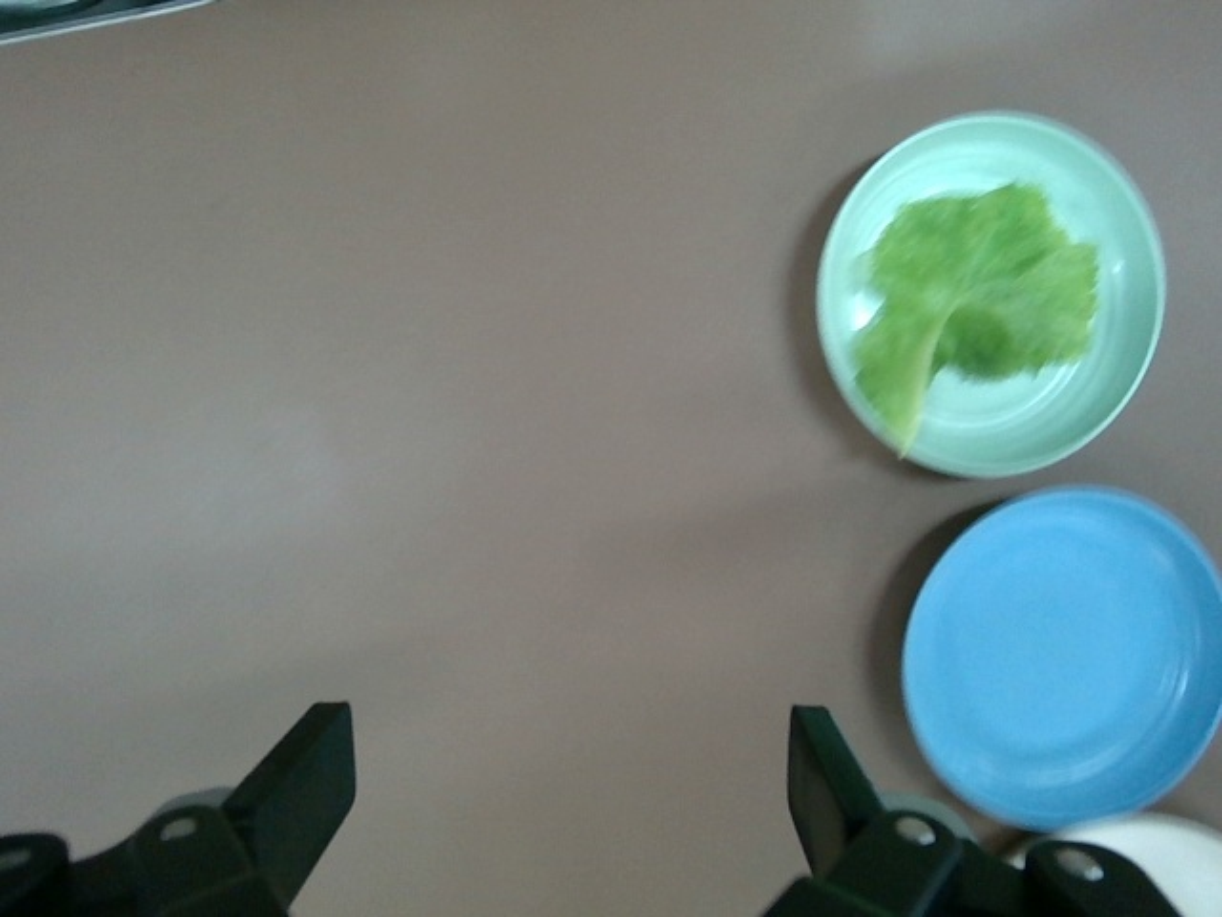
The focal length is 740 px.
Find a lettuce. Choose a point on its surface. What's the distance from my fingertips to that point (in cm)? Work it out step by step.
Where the fingertips would meet: pixel (570, 746), depth ≈ 16.4 cm
Lettuce: pixel (986, 287), depth ≈ 41.3 cm
Ahead = object depth - fingertip depth = 41.3 - 16.4 = 24.9 cm
Right of the fingertips ≈ 21.8 cm
Down from the fingertips ≈ -16.3 cm
Straight-line distance = √(ahead² + right² + down²) = √(24.9² + 21.8² + (-16.3)²) = 36.9 cm
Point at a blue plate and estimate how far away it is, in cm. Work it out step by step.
Pixel: (1062, 644)
Opposite edges: (1062, 490), (1062, 826)
Span in pixels = 826 - 490 = 336 px
Physical span ≈ 19.7 cm
Distance from the camera = focal length · physical span / span in pixels = 740 · 19.7 / 336 = 43.4 cm
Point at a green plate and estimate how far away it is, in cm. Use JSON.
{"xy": [1020, 425], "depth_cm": 43.4}
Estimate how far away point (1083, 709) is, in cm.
44.1
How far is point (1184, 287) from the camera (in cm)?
44.5
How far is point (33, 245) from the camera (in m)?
0.40
